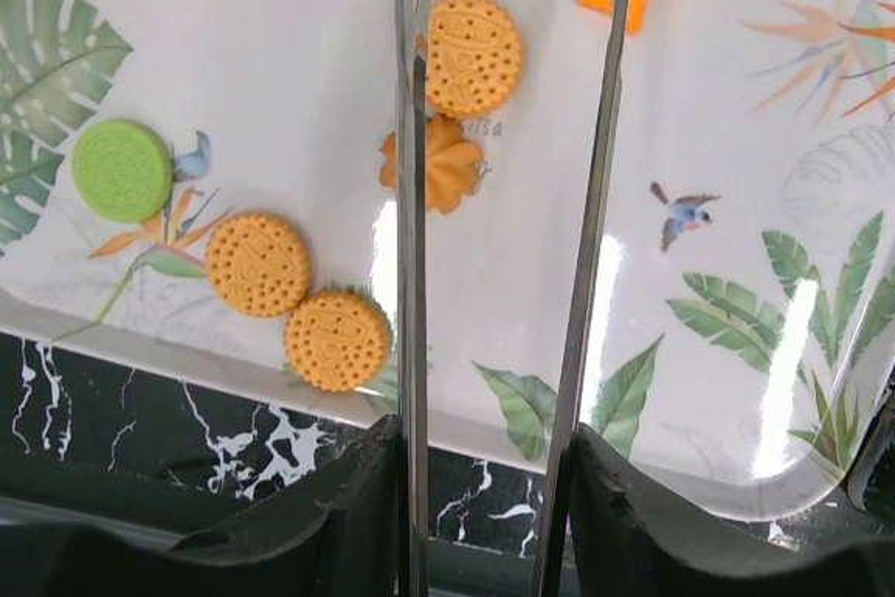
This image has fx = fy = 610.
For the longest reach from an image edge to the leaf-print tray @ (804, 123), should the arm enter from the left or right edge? left
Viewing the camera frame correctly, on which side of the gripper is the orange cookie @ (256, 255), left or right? left
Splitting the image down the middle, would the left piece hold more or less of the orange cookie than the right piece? more
